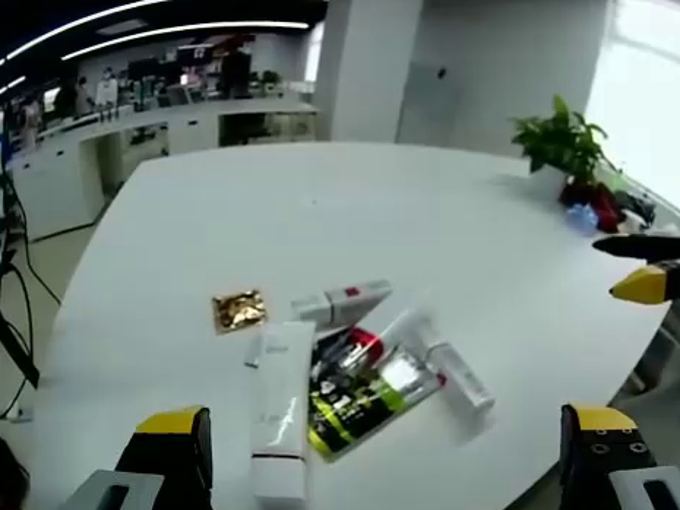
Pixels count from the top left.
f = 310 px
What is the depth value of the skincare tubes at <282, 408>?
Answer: 227 mm
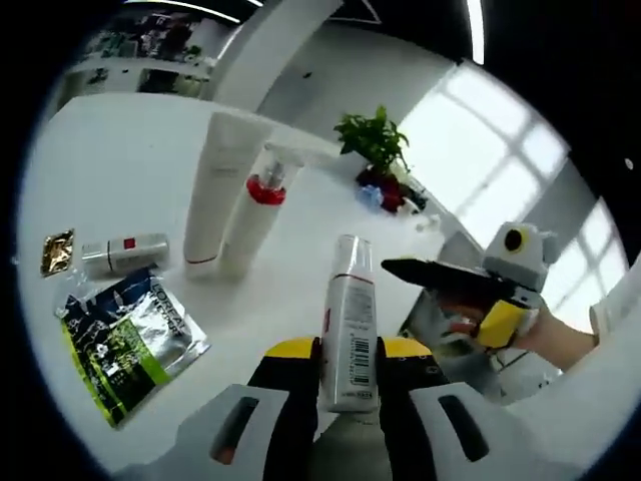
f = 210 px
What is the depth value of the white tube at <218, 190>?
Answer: 154 mm
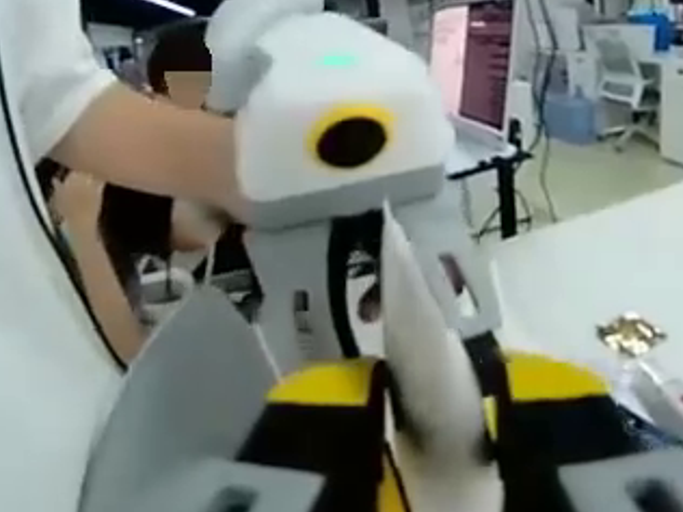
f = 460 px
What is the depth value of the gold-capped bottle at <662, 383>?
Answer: 315 mm
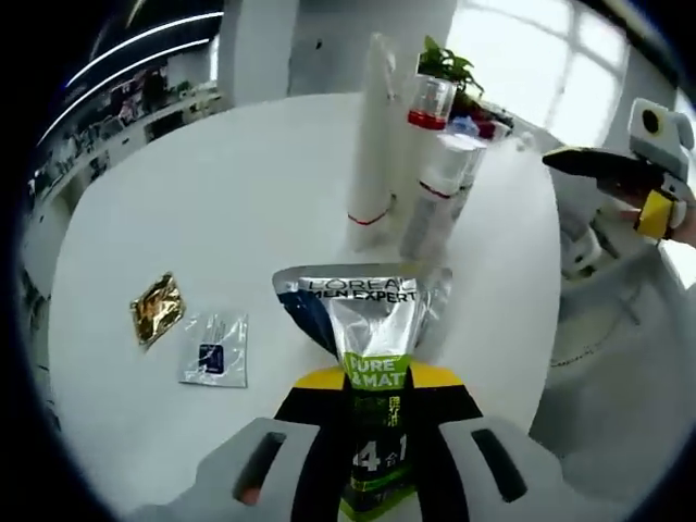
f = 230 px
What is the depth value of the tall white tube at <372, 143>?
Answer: 147 mm
